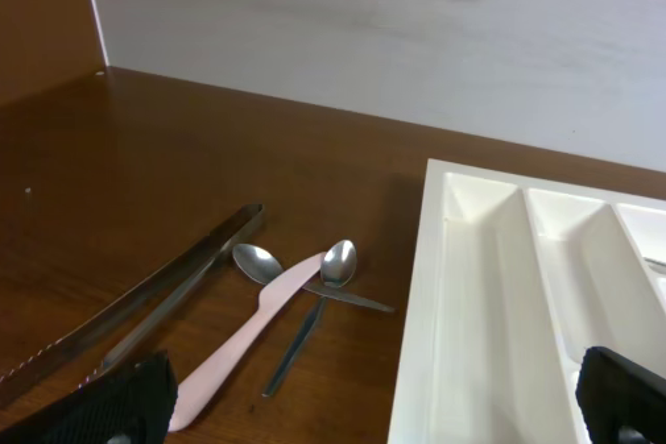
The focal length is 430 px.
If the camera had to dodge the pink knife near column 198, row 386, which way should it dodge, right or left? Right
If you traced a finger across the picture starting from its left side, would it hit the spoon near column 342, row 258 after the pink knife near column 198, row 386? Yes
